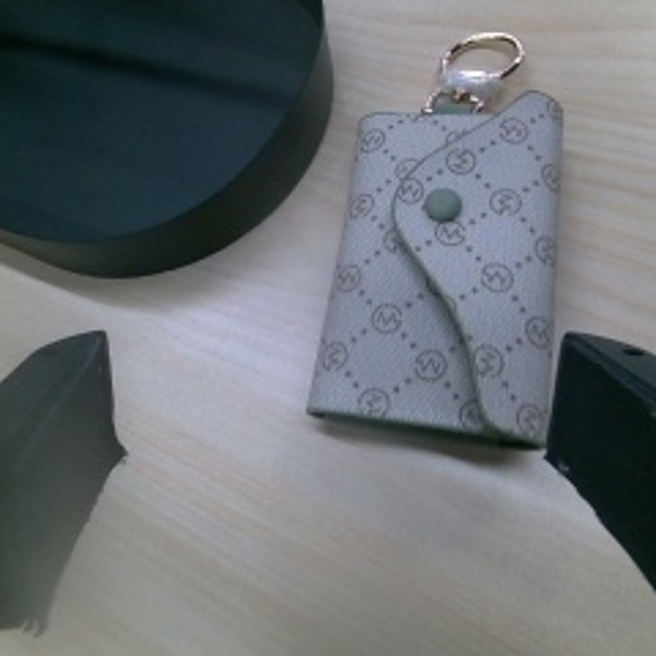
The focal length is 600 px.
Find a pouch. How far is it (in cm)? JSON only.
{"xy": [449, 274], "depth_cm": 16.1}
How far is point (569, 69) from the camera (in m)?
0.205
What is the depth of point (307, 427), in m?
0.184
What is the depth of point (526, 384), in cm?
15.1
